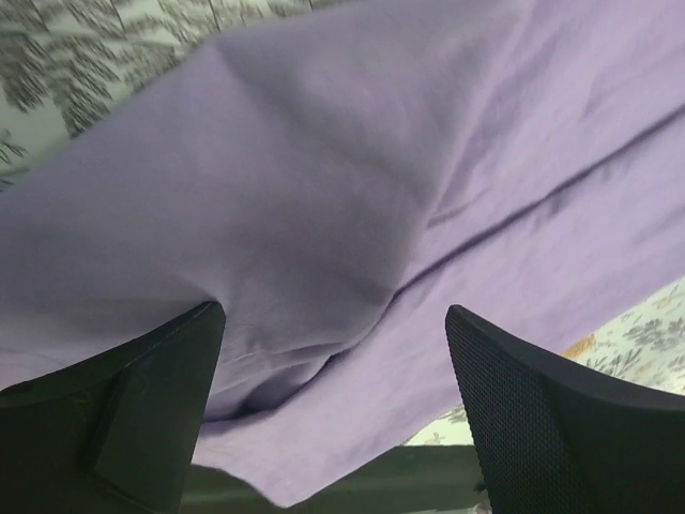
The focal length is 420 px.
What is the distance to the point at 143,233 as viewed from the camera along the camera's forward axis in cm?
11.9

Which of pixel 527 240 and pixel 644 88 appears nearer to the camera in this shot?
pixel 644 88

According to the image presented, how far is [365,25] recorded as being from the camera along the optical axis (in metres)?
0.100

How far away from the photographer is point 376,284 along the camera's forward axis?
0.516 ft

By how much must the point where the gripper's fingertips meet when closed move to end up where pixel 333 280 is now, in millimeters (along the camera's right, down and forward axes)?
(1, -11, 3)

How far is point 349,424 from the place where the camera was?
0.208 m

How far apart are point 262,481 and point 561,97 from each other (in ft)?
0.702

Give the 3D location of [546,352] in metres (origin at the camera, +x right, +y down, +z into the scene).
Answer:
(0.050, 0.022, 0.098)

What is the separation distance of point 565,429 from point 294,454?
0.166m

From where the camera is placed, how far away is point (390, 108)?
114mm

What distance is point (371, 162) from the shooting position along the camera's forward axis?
0.408 ft

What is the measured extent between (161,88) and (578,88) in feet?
0.411

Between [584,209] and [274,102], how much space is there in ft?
0.461

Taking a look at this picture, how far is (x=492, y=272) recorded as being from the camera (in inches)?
7.05

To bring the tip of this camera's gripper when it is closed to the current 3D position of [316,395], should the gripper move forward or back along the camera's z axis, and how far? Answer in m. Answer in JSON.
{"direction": "forward", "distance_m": 0.036}

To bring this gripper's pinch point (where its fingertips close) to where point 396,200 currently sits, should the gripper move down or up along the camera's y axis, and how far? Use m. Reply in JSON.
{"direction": "up", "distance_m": 0.037}

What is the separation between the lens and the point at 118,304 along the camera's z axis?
13.0 cm

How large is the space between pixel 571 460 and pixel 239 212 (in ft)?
0.330

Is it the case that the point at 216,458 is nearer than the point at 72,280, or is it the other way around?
the point at 72,280

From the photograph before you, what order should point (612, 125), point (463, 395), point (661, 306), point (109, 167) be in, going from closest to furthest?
1. point (109, 167)
2. point (463, 395)
3. point (612, 125)
4. point (661, 306)

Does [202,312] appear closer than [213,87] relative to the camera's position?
No

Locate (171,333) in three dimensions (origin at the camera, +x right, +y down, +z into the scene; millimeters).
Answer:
(-42, 19, 109)

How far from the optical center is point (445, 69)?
0.368ft

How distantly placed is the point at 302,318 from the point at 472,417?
6.9 cm

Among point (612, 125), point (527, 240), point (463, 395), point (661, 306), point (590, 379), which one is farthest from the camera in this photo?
point (661, 306)

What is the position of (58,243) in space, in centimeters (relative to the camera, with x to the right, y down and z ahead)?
(-7.5, -0.5, 11.2)

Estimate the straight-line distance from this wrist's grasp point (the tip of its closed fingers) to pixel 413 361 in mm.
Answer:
63
